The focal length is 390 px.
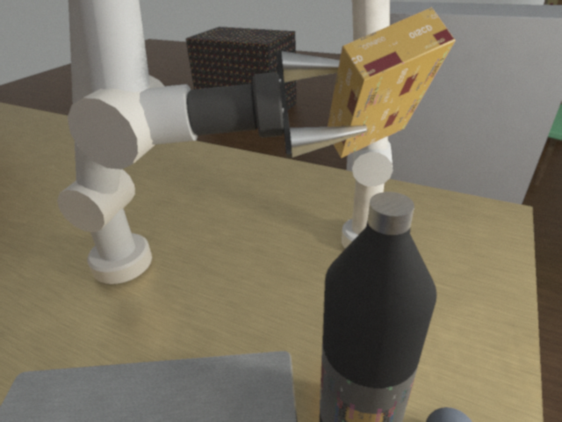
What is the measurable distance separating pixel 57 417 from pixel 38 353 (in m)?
0.123

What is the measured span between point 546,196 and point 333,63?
2.142 m

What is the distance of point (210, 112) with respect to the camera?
395 mm

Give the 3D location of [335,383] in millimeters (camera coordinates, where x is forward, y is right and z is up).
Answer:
(350, 48, -155)

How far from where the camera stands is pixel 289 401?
18.29 inches

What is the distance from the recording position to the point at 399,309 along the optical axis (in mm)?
278

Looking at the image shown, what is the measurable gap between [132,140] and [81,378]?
1.071ft

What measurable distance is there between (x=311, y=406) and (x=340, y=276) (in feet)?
0.831

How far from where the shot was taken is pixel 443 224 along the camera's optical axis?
29.50 inches

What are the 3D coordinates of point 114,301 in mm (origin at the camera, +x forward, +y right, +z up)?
(619, -264, -144)

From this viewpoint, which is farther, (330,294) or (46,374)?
(46,374)

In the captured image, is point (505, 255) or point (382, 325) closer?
point (382, 325)

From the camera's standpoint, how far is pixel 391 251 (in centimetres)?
27.2

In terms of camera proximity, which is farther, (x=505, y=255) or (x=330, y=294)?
(x=505, y=255)

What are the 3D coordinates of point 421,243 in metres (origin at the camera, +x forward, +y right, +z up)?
(0.708, 0.254, -0.058)

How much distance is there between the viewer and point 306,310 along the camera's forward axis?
590 mm

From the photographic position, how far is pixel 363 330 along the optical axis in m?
0.287

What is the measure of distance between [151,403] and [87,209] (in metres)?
0.283

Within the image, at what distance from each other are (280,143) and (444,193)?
1.964m

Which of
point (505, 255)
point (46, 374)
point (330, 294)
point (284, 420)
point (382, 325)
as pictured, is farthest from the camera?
point (505, 255)

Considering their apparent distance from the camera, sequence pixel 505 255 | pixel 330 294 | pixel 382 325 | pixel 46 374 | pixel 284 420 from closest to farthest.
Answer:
pixel 382 325
pixel 330 294
pixel 284 420
pixel 46 374
pixel 505 255

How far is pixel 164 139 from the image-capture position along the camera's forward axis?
0.408 m

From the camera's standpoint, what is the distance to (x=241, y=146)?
8.883 ft
